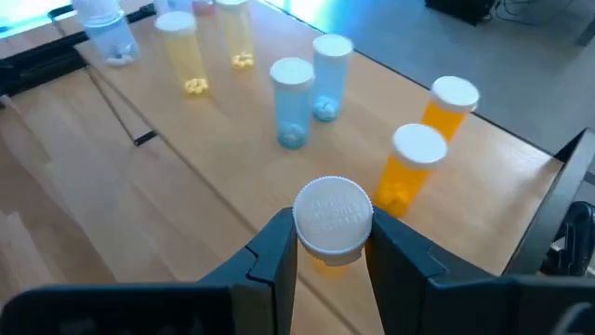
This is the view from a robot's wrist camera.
Prompt: Suppose a depth-based mist overlay is applied to the picture. Which of the blue bottle @ column 333, row 46 or the white cap @ column 333, row 210 would be hidden more by the mist?
Response: the blue bottle

Prompt: If this photo were flipped upside down, would the blue bottle @ column 333, row 46 appear above the white cap @ column 333, row 210?
Response: no

Prompt: Suppose the blue bottle @ column 333, row 46 and the white cap @ column 333, row 210 traded spots. Would the blue bottle @ column 333, row 46 then be nearer the camera than the white cap @ column 333, row 210?
Response: yes

